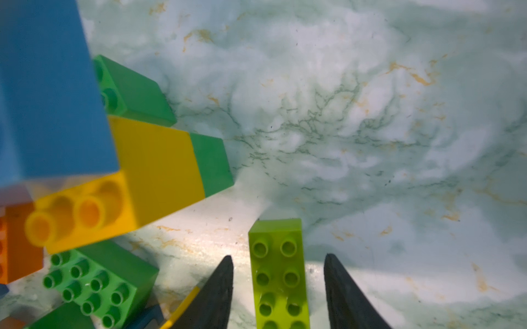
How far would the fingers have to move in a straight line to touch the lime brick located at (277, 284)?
0.008 m
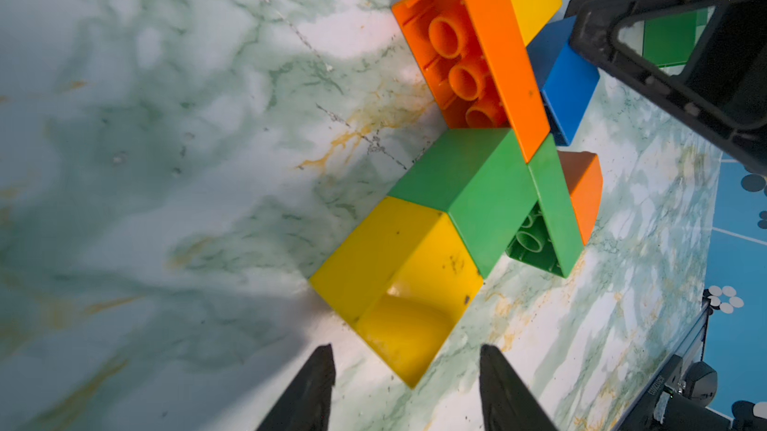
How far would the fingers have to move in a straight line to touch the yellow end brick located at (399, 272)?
0.029 m
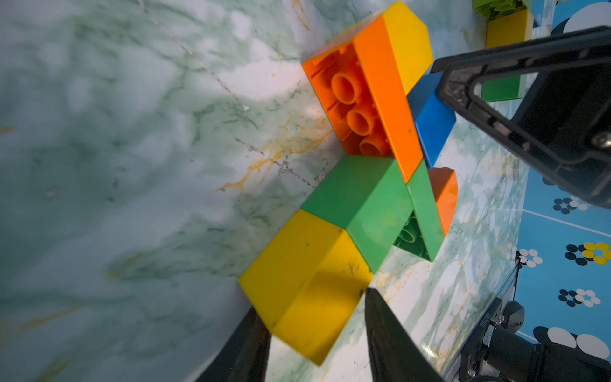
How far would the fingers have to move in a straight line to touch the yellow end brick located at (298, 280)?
0.026 m
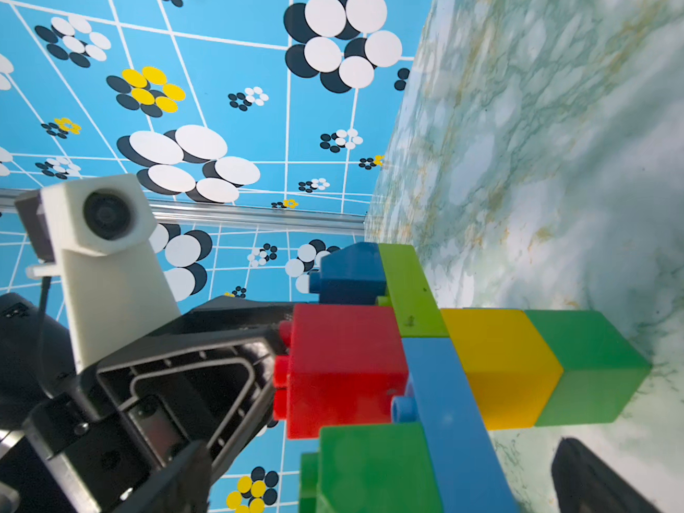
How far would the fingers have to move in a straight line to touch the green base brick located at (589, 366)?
0.083 m
